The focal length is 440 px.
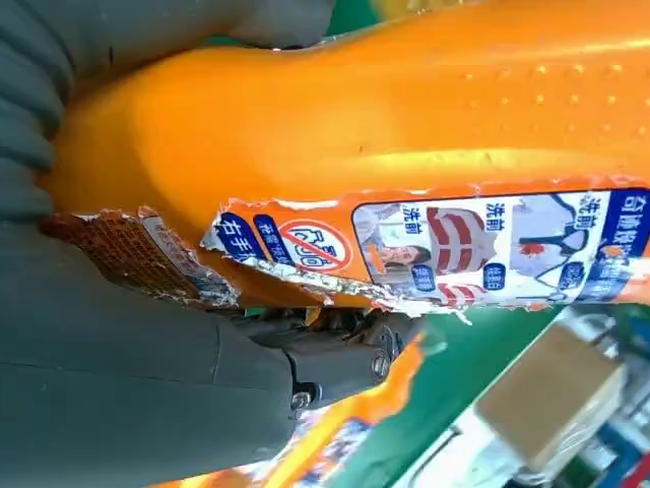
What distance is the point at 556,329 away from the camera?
28.22 inches

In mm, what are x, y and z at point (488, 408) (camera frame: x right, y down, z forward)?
(273, 275, 716)

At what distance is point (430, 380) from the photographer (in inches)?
23.44

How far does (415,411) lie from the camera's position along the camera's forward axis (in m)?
0.61

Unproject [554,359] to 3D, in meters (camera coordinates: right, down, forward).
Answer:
(0.377, 0.190, 0.697)

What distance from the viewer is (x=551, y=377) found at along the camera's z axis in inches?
26.99

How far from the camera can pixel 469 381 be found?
66.2 centimetres

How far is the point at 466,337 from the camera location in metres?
0.59

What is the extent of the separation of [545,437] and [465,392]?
0.450 ft

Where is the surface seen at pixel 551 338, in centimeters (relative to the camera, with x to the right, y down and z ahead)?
(38.2, 15.8, 71.4)

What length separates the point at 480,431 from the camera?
2.371ft

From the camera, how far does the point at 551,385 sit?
0.68 meters

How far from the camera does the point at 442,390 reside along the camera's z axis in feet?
2.06
